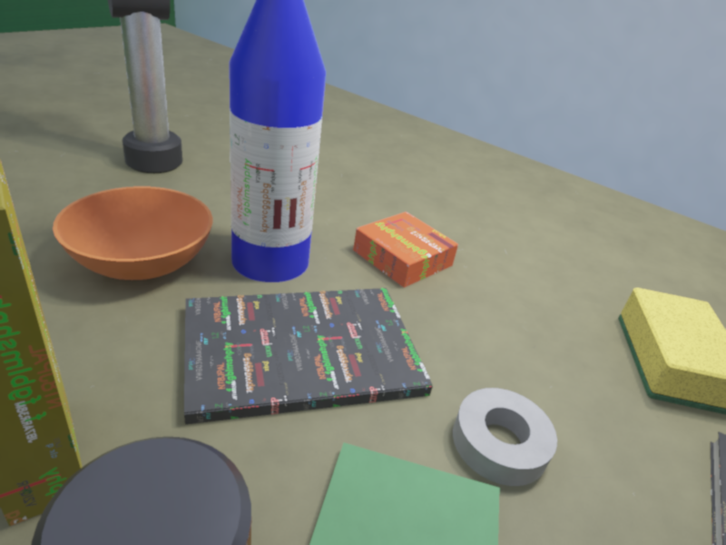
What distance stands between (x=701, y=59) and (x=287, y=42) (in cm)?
255.9

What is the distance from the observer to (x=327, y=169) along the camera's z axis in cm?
71.6

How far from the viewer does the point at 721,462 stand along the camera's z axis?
368mm

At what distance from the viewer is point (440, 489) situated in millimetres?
327

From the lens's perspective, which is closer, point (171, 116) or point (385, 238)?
point (385, 238)

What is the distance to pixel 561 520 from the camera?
0.329 meters

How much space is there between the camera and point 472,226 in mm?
636

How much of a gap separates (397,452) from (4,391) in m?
0.231

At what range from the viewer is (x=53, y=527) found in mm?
180

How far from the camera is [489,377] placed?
42.6 cm

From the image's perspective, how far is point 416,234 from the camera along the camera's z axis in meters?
0.544

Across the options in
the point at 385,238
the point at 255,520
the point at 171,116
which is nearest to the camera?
the point at 255,520

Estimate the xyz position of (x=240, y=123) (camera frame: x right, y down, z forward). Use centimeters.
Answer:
(-9.7, -11.8, 41.2)

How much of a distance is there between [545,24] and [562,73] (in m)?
0.243

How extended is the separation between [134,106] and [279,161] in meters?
0.286

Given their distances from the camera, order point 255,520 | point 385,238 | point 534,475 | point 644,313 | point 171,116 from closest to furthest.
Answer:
point 255,520, point 534,475, point 644,313, point 385,238, point 171,116

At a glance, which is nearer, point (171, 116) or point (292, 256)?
point (292, 256)

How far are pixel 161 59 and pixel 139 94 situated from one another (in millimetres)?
46

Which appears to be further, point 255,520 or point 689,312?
point 689,312

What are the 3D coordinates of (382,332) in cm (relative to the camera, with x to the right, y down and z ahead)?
(1.6, 5.0, 43.6)

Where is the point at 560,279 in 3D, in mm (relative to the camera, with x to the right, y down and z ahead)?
(214, 7, 564)

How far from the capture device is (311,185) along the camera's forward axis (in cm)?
45.8

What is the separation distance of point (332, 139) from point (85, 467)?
674 mm
